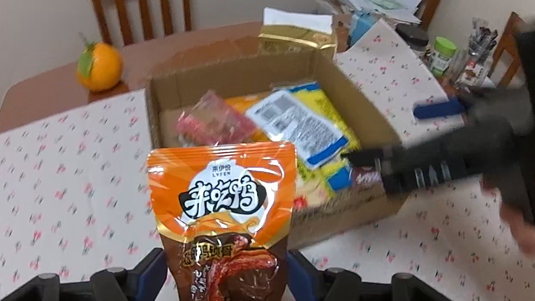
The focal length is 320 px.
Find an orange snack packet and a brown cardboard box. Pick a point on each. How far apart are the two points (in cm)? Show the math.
Orange snack packet: pixel (222, 202), depth: about 15.0 cm
Brown cardboard box: pixel (172, 92), depth: about 40.7 cm
Difference in the image plane: about 14.7 cm
Depth difference = 40.7 - 15.0 = 25.7 cm
Straight-line distance = sqrt(difference in the image plane^2 + depth difference^2) = sqrt(14.7^2 + 25.7^2) = 29.6 cm
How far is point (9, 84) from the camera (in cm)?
108.8
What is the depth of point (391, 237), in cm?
31.2
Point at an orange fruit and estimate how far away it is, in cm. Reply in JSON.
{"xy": [100, 63], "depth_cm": 44.5}
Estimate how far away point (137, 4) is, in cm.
103.4
